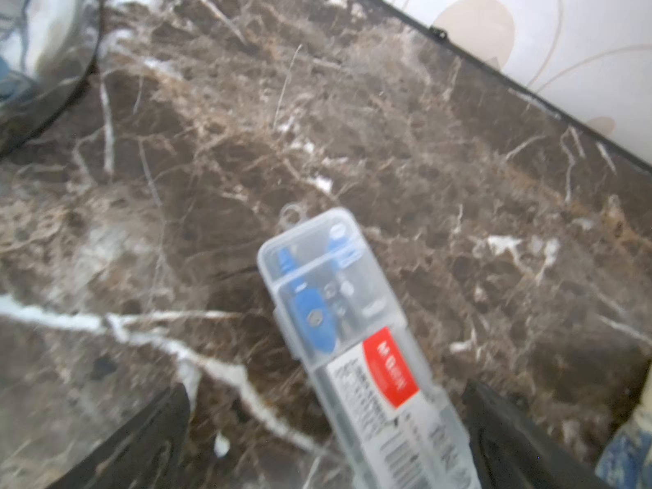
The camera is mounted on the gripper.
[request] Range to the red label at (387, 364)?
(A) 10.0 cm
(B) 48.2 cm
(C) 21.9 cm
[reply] A
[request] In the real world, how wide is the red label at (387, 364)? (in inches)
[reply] 0.5 in
